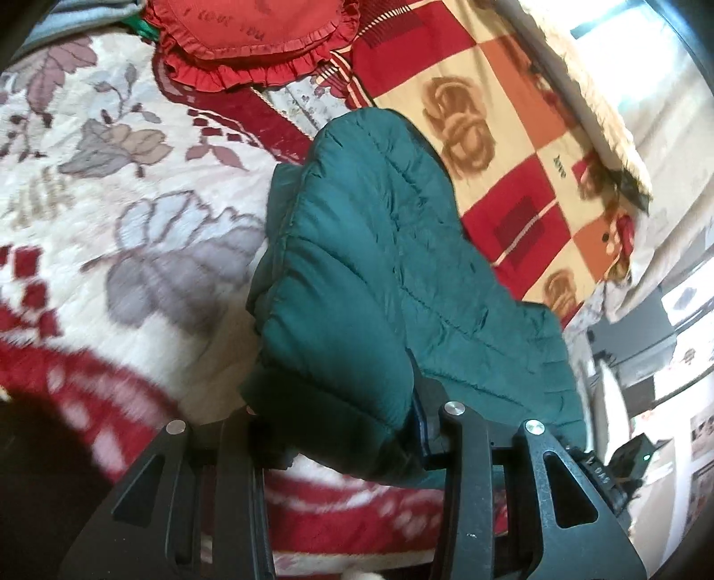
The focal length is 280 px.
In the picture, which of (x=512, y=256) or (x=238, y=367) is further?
(x=512, y=256)

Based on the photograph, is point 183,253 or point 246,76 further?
point 246,76

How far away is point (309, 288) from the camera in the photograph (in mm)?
88

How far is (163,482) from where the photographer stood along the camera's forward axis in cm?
4.4

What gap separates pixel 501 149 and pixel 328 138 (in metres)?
0.472

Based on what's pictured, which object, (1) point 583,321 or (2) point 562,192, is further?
(1) point 583,321

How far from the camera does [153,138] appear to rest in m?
0.207

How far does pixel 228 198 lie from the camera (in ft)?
0.727

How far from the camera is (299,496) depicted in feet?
0.507

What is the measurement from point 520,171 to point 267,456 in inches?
24.60

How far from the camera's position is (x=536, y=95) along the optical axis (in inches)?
14.43

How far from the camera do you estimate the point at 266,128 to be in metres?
0.348

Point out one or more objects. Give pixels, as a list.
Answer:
- green puffer jacket [379, 267]
- bed [111, 156]

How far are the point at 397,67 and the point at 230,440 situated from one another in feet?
1.757

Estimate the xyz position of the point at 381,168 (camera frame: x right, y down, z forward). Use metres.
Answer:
(0.018, -0.079, 0.164)

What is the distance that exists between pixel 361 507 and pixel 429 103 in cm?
57.5

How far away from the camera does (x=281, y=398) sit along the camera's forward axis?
3.05 inches

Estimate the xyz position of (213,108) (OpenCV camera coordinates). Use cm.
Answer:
(-19.9, -26.3, 29.1)
